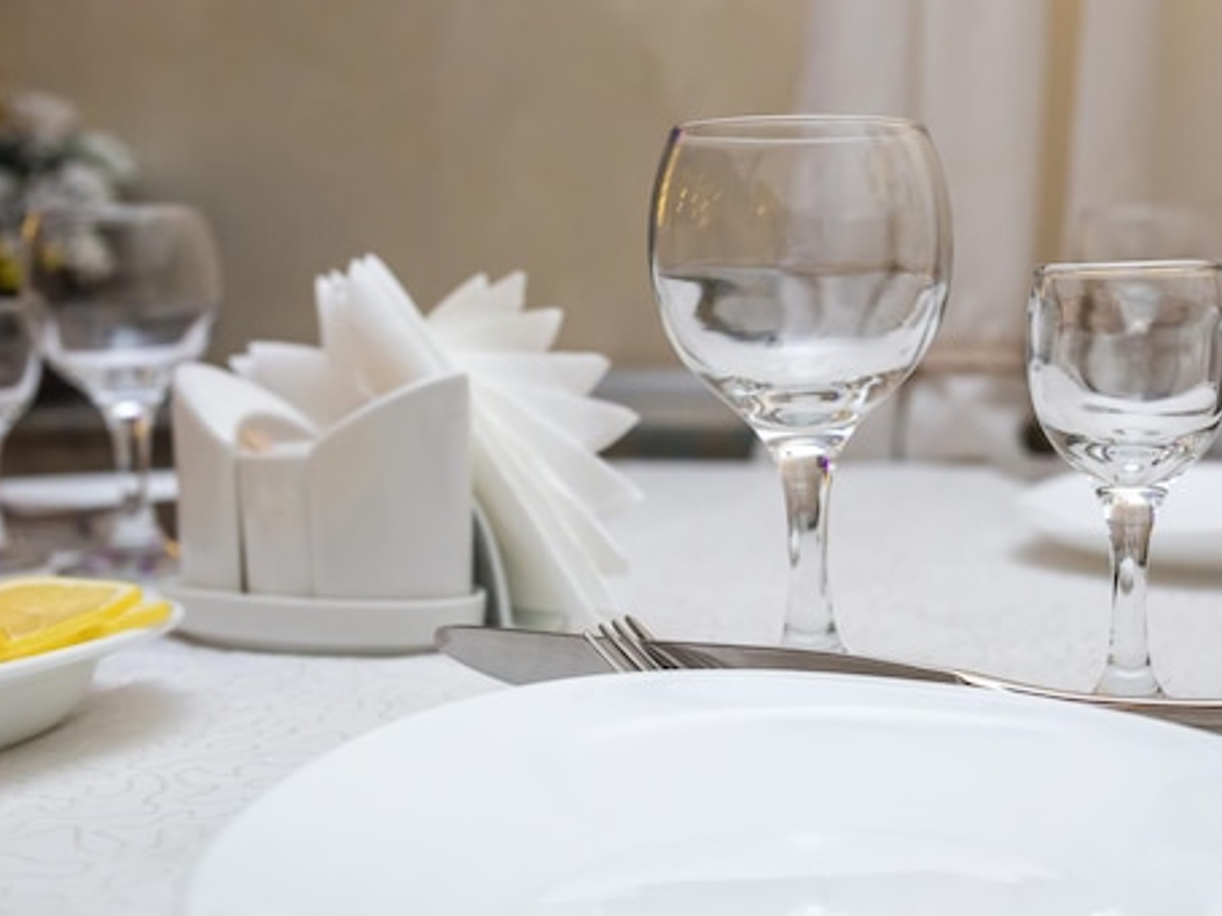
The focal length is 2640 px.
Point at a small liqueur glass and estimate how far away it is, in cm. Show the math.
Pixel: (1132, 406)
Edge pixels: (1126, 691), (1132, 267)
Apparent span = sqrt((1132 - 1126)**2 + (691 - 267)**2) = 424 px
True span ~ 13.0 cm
Depth = focal length * true span / apparent span = 2640 * 13.0 / 424 = 80.9 cm
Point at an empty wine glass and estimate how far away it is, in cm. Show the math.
Pixel: (801, 294)
Edge pixels: (796, 116), (812, 643)
Apparent span = sqrt((812 - 796)**2 + (643 - 116)**2) = 527 px
True span ~ 16.1 cm
Depth = focal length * true span / apparent span = 2640 * 16.1 / 527 = 80.7 cm
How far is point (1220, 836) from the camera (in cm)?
64.0
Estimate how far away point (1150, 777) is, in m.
0.670
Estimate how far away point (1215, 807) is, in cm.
65.1
